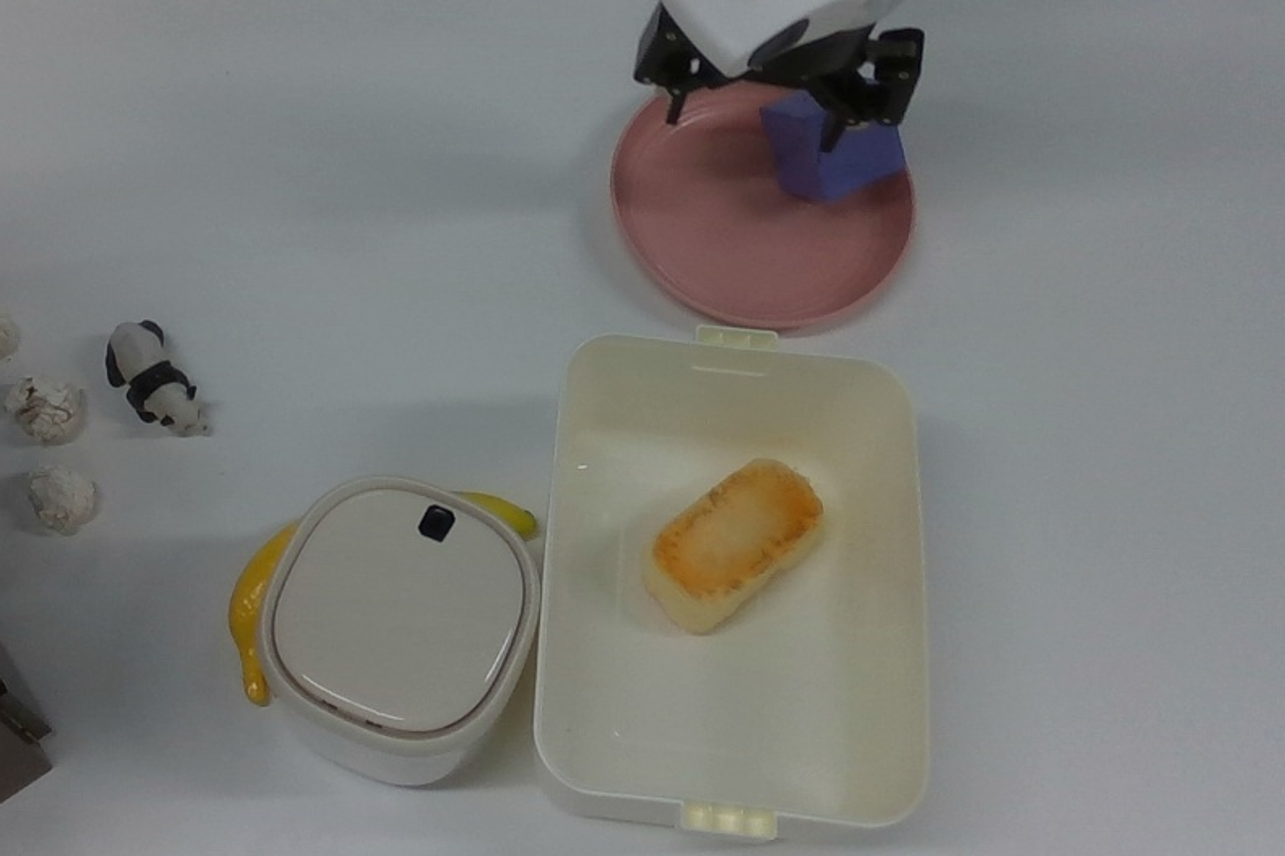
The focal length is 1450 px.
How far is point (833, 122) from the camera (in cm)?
84.0
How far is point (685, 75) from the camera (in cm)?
81.4
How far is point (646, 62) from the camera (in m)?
0.805
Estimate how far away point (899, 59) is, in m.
0.768
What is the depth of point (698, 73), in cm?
80.6
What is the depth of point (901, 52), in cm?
76.8
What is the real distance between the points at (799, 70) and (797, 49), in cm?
1.7
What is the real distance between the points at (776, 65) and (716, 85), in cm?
6.7
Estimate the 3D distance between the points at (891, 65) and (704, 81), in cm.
9.9
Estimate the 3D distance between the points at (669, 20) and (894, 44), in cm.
12.0
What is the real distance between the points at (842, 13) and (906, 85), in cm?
12.5
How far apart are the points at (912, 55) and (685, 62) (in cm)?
12.5
